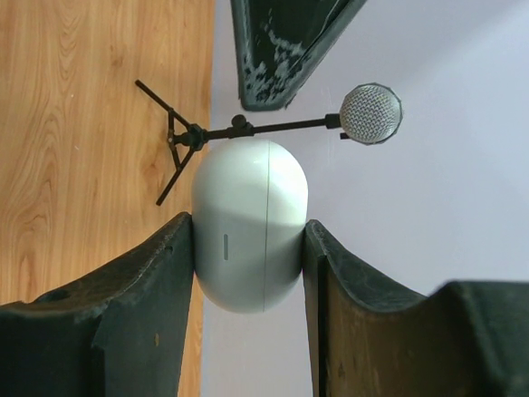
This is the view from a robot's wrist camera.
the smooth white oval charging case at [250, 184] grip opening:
37 mm.
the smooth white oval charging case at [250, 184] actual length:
59 mm.
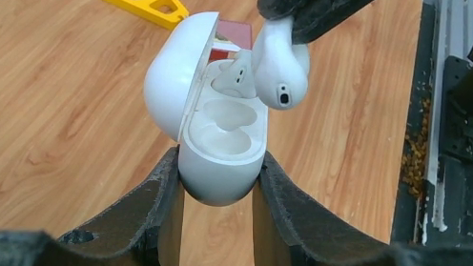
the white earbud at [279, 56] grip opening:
14 mm.
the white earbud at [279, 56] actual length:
21 mm.
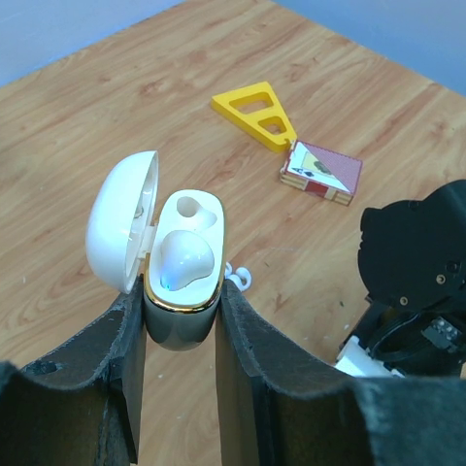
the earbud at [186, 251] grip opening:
14 mm.
